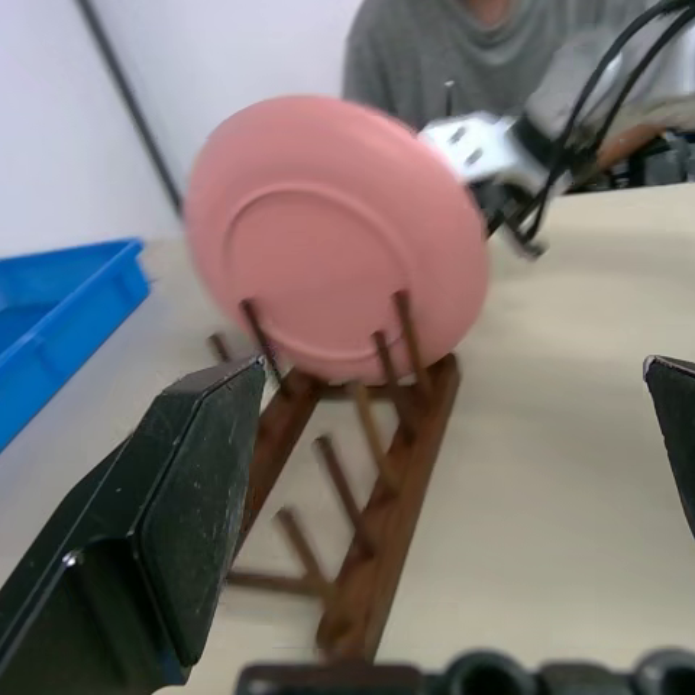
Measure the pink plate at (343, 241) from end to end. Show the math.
Actual size ≈ 18.0 cm
Edges: (208, 139), (465, 333)
Size in the image = √((465 - 208)² + (333 - 139)²) = 322 px
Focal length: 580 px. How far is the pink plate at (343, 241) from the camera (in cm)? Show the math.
Distance = focal length · actual size / size in the image = 580 · 18.0 / 322 = 32.4 cm
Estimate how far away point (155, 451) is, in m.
0.068
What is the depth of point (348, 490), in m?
0.256
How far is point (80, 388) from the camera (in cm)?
49.2
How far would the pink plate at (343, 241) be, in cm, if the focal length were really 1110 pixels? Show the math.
Distance = focal length · actual size / size in the image = 1110 · 18.0 / 322 = 62.0 cm
